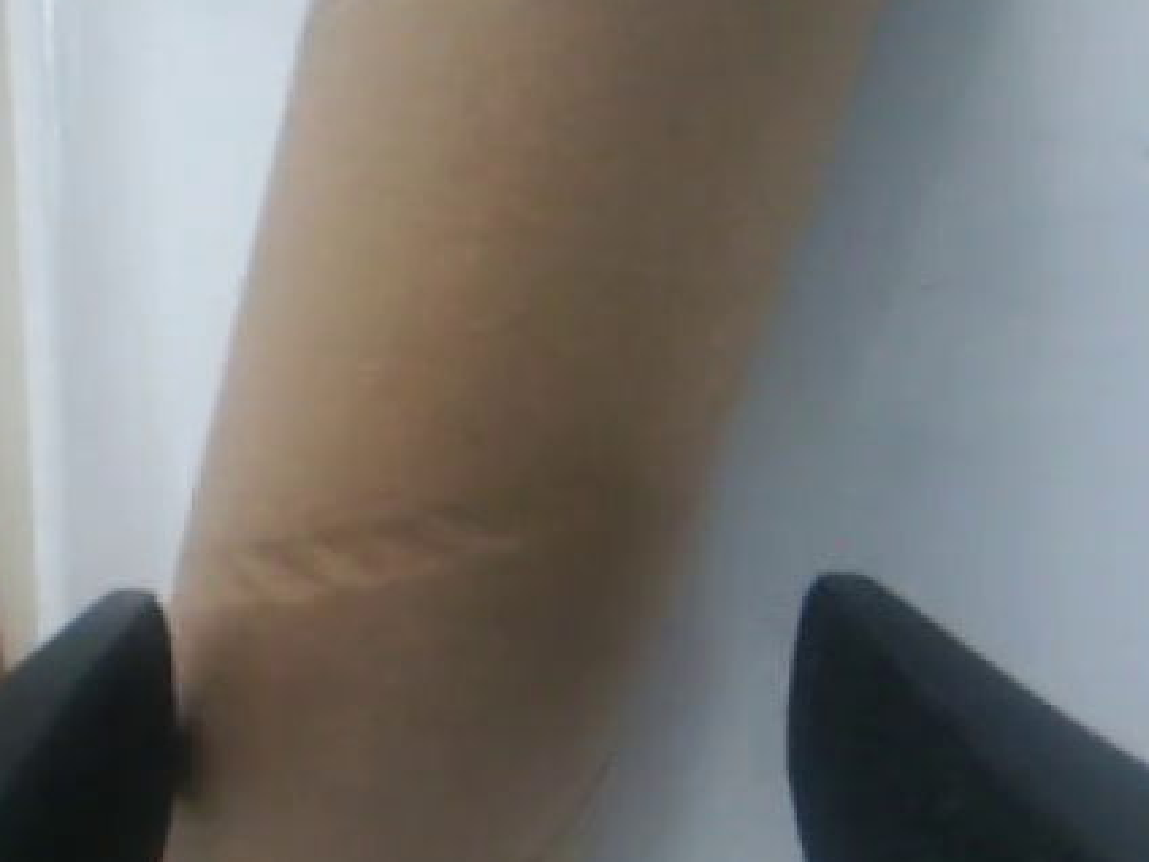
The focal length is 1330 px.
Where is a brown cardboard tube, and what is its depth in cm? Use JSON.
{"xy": [600, 4], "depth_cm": 10.0}
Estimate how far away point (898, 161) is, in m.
0.138
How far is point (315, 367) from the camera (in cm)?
11.0
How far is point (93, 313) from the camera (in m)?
0.199
